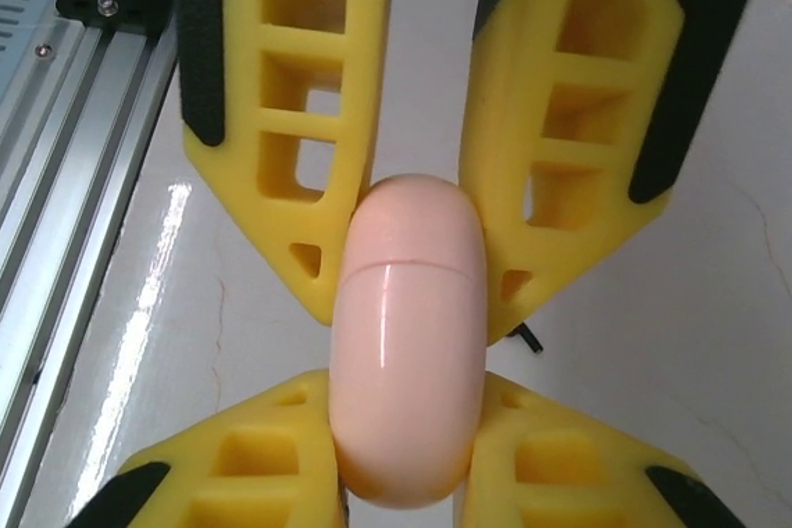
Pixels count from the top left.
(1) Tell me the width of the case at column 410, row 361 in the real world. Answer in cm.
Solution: 2.0 cm
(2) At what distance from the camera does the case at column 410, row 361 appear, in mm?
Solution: 64 mm
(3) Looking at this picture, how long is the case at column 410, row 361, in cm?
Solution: 4.3 cm
